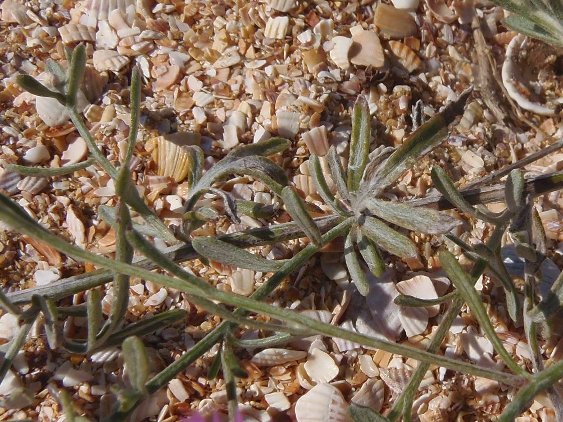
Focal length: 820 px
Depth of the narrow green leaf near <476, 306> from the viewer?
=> Looks like 16 centimetres.
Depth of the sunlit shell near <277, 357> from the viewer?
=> Looks like 18 centimetres.
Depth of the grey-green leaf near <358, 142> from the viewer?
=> Looks like 18 centimetres.
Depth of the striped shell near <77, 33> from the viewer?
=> Looks like 22 centimetres.
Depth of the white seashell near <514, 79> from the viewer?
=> Looks like 22 centimetres.
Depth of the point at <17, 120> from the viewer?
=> Looks like 21 centimetres.
